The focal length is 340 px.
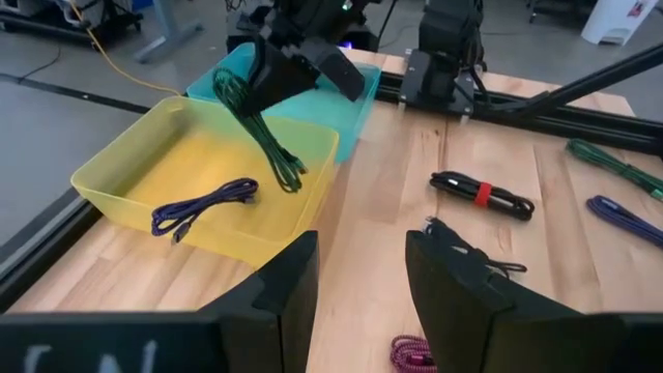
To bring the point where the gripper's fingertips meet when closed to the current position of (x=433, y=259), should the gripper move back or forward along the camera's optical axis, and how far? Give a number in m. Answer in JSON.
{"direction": "back", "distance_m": 0.026}

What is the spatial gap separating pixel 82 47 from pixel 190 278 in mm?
3072

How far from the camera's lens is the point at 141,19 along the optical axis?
9.209ft

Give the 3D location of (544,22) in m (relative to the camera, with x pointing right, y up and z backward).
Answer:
(2.096, 1.671, -3.311)

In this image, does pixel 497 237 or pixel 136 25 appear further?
pixel 136 25

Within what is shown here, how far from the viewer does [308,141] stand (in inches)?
17.45

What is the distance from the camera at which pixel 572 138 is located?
54.4 cm

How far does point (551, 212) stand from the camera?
1.428 feet

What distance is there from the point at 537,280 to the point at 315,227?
10.05 inches

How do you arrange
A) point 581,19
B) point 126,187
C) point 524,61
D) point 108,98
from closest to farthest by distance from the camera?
point 126,187
point 108,98
point 524,61
point 581,19

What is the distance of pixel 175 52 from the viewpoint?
259.2 centimetres

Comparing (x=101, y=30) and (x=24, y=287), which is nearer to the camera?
(x=24, y=287)

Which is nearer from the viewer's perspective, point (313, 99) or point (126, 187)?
point (126, 187)

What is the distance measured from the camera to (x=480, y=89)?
0.578 metres

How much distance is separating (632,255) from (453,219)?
210 mm

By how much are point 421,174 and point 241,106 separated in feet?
0.878

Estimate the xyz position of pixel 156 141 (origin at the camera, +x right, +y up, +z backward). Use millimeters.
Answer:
(-244, 67, -459)

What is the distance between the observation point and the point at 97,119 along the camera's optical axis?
1.955 metres

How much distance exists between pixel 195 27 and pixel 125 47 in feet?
1.931

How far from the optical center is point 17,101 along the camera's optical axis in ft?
6.728

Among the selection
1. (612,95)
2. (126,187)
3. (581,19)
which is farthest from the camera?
(581,19)

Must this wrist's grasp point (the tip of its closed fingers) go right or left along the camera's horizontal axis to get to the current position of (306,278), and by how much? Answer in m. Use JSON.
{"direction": "left", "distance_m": 0.017}

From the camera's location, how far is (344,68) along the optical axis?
10.21 inches

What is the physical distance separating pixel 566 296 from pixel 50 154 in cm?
223.8

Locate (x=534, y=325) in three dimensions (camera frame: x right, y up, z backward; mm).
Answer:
(30, -20, -49)

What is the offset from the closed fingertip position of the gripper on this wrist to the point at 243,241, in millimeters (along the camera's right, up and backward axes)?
(-98, -31, -216)

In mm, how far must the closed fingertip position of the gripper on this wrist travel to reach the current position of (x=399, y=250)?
289
